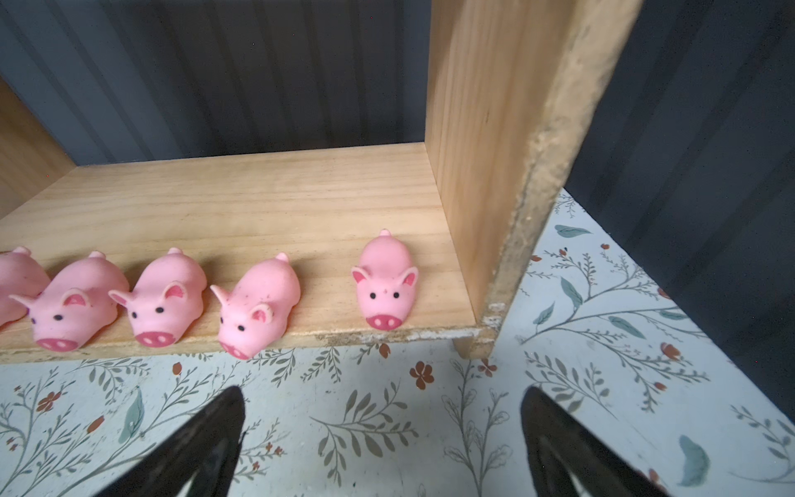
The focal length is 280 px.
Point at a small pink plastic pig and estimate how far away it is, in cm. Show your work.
Pixel: (164, 304)
Endpoints: (145, 269), (186, 329)
Span in the image = sqrt((186 - 145)**2 + (329 - 269)**2) = 73 px
Real span ~ 3.9 cm
Depth = focal length * real span / span in the image = 280 * 3.9 / 73 = 15.0 cm
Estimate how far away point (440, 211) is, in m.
0.211
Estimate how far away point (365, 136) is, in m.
0.452
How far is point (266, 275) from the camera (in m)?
0.144
